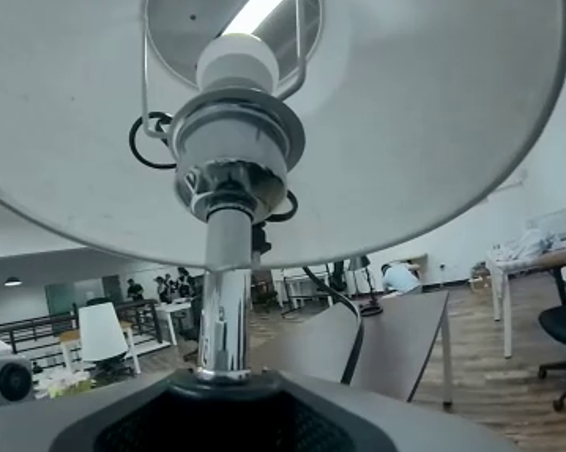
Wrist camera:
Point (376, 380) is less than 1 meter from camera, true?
Yes
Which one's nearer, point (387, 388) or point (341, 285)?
Point (387, 388)
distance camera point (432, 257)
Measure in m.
Approx. 4.29 meters
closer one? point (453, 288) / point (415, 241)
Point (453, 288)
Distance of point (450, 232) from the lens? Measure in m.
Approx. 4.09 meters
